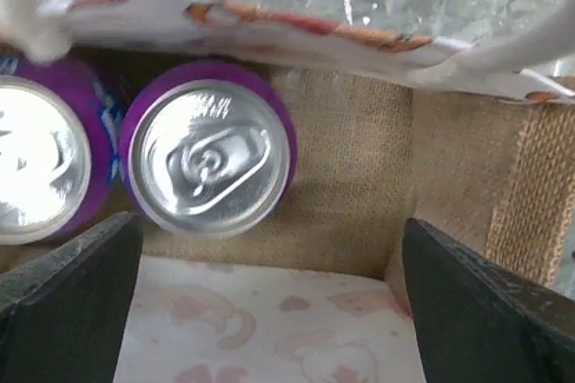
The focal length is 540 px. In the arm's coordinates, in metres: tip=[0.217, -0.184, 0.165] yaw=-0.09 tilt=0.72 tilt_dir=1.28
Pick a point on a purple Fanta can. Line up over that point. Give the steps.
Purple Fanta can: pixel (18, 147)
Going straight down, the gripper lands at: (263, 197)
Gap right in the picture: about -0.080 m
Gap up in the picture: about 0.019 m
Picture right, in the arm's axes = (cos(yaw), sin(yaw)) = (cos(-0.09), sin(-0.09)) = (0.996, -0.090)
Picture up, in the arm's axes = (-sin(yaw), cos(yaw)) = (0.090, 0.996)
Move = gap right * picture right + gap up * picture up = -0.080 * (0.996, -0.090) + 0.019 * (0.090, 0.996) = (-0.078, 0.026) m
New position = tip + move = (0.217, -0.184) + (-0.078, 0.026) = (0.139, -0.158) m
Distance to move = sqrt((-0.078)^2 + 0.026^2) = 0.082 m
Already lined up (within 0.02 m)? 0.082 >= 0.02, so no
